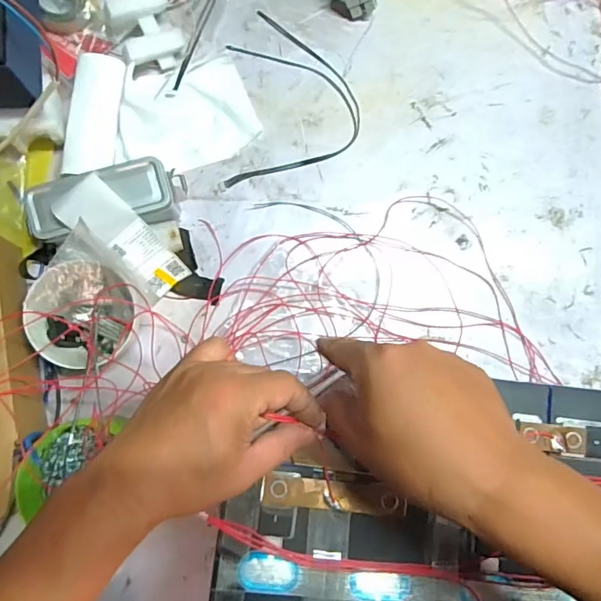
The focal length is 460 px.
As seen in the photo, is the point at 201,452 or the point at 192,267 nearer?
the point at 201,452

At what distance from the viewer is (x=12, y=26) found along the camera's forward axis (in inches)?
17.16

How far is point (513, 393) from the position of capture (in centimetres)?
35.2

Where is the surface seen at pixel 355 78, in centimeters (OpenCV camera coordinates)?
(6.9, -27.9, 58.7)

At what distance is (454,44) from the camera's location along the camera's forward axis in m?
0.595

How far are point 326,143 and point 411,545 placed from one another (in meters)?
0.450

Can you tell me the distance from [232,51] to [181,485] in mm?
517

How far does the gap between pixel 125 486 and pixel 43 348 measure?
280 millimetres

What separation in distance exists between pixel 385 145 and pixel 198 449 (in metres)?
0.449

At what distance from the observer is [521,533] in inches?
8.49

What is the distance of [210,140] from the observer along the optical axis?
570 mm

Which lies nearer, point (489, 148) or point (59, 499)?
point (59, 499)

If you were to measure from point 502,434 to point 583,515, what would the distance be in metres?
0.049

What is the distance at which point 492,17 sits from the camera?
60.1cm

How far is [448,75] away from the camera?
0.594m

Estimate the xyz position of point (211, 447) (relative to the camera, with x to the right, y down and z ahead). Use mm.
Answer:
(-53, 88, 278)

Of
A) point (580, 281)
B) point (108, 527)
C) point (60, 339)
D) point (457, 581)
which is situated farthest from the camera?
point (580, 281)

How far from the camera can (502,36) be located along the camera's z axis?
60.5cm

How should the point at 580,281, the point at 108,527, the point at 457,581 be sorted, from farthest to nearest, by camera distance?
the point at 580,281 → the point at 457,581 → the point at 108,527

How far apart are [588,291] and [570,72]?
0.957ft

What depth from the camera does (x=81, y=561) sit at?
25.4 cm

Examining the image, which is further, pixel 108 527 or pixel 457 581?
pixel 457 581

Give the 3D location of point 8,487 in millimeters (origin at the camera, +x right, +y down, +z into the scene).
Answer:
(-281, 180, 449)
